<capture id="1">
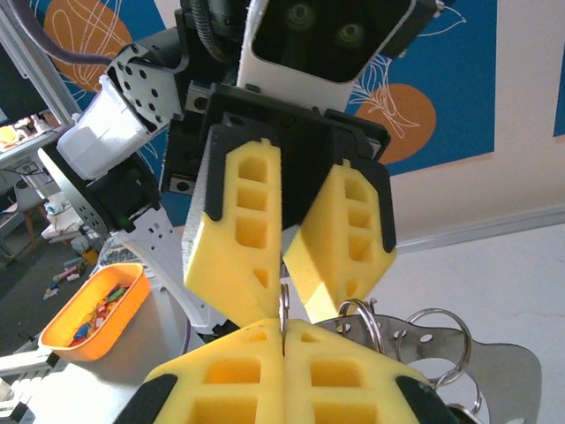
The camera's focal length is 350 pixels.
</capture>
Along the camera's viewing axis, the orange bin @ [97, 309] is 85 centimetres out.
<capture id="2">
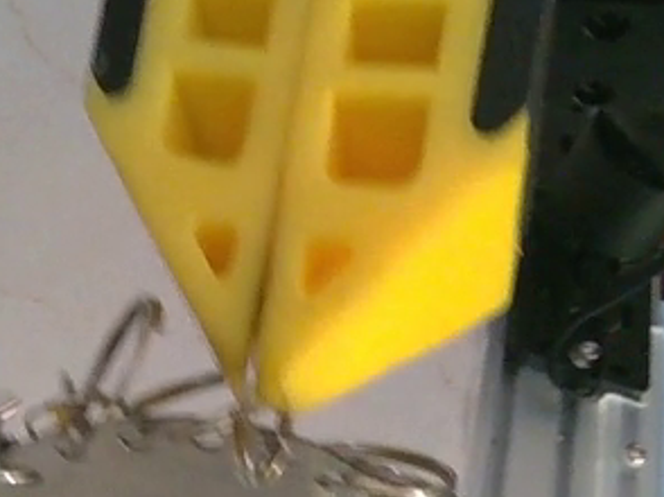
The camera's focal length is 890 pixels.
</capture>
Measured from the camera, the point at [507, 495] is 37 centimetres away.
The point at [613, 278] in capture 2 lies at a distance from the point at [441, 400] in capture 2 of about 11 centimetres.
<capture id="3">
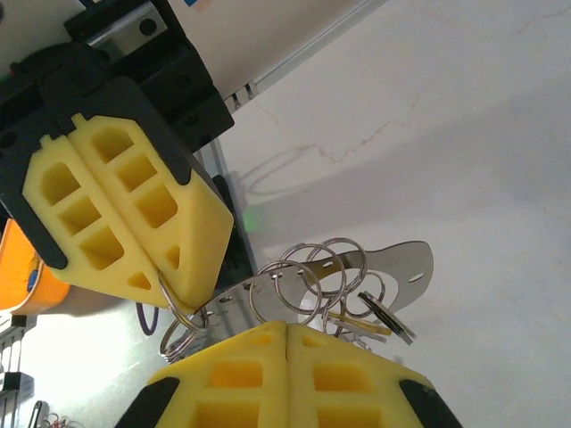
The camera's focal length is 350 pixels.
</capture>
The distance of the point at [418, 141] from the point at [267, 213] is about 21 centimetres.
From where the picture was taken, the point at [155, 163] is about 10 centimetres away.
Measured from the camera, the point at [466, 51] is 42 centimetres away.
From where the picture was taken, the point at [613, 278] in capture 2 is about 43 centimetres away.
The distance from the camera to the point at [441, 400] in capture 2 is 39 centimetres.
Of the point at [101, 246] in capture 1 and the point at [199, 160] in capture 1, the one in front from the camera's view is the point at [199, 160] in capture 1.
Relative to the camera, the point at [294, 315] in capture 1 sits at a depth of 67 centimetres.
